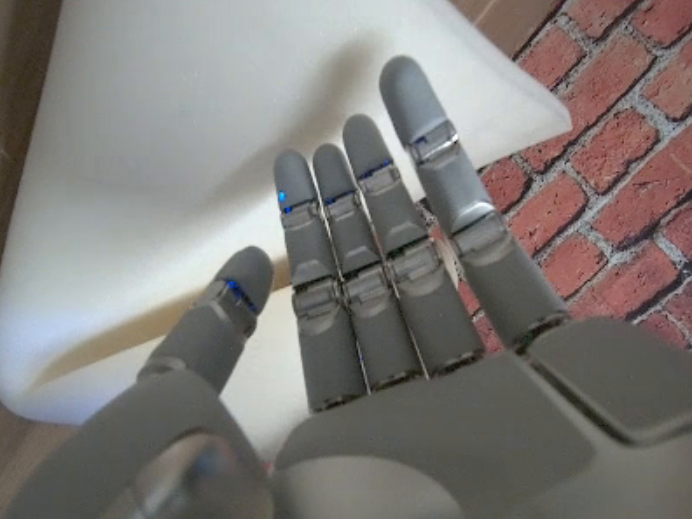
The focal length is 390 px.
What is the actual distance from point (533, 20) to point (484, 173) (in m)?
0.185

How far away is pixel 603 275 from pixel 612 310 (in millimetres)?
44

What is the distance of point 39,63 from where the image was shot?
0.156 metres

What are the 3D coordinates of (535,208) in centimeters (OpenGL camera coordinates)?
(26.5, 6.4, -55.5)

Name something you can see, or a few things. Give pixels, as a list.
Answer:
- foam [191, 100]

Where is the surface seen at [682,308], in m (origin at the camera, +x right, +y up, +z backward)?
(0.425, -0.058, -0.500)

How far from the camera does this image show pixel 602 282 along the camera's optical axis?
1.733 feet

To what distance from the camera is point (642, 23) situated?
0.518m

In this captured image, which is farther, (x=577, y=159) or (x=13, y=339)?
(x=577, y=159)

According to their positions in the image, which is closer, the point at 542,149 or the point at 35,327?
the point at 35,327

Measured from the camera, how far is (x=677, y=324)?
50.1cm

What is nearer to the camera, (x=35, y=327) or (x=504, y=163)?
(x=35, y=327)

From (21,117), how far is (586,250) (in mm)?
592

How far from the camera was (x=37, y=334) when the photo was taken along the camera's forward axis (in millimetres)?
201

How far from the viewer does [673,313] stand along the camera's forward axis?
1.649 feet

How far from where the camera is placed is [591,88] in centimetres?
53.4

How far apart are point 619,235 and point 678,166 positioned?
97 millimetres

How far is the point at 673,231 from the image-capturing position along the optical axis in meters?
0.503
